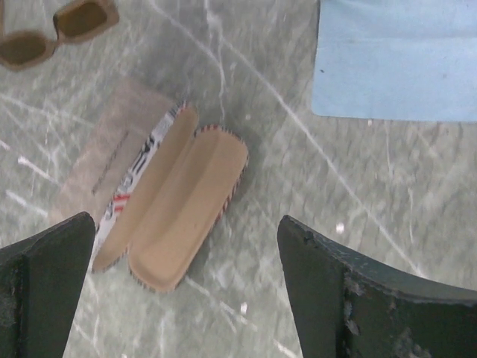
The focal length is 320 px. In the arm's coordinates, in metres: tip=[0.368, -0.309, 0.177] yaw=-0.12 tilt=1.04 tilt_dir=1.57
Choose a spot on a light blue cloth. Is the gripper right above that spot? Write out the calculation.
Light blue cloth: pixel (403, 48)
Going straight down, the gripper lands at: (223, 224)
Offset right in the picture ≈ 0.162 m
Offset up in the picture ≈ 0.157 m
Picture right, in the arm's axes = (cos(yaw), sin(yaw)) = (cos(-0.12), sin(-0.12)) = (0.993, -0.120)
Picture up, in the arm's axes = (-sin(yaw), cos(yaw)) = (0.120, 0.993)
Move = offset right × picture right + offset up × picture up = 0.162 × (0.993, -0.120) + 0.157 × (0.120, 0.993) = (0.180, 0.136) m
Target = tip + move = (0.368, -0.309) + (0.180, 0.136) = (0.548, -0.173) m
Length of the move = √(0.180² + 0.136²) = 0.226 m
Lined up (within 0.02 m)? 0.226 ≥ 0.02, so no
